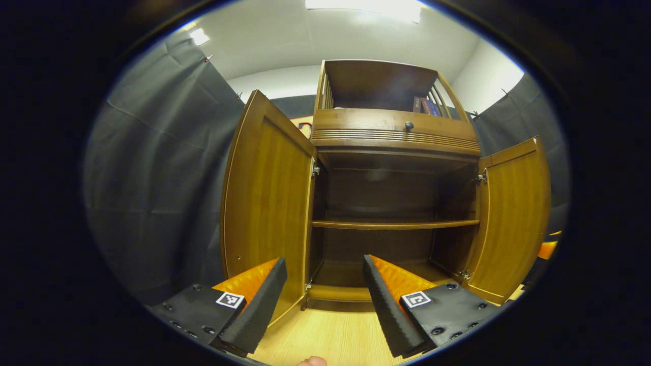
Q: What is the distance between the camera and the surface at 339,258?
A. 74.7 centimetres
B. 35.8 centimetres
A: A
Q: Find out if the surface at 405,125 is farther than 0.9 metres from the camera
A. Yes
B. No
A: B
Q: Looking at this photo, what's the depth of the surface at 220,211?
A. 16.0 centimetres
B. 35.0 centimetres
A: A
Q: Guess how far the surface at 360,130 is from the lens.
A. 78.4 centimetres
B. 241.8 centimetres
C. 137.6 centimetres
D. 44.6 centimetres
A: D
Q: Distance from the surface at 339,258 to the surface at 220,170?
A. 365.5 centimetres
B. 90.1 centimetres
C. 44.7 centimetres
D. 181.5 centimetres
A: B
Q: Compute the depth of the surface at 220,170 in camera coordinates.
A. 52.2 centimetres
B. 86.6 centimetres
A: B
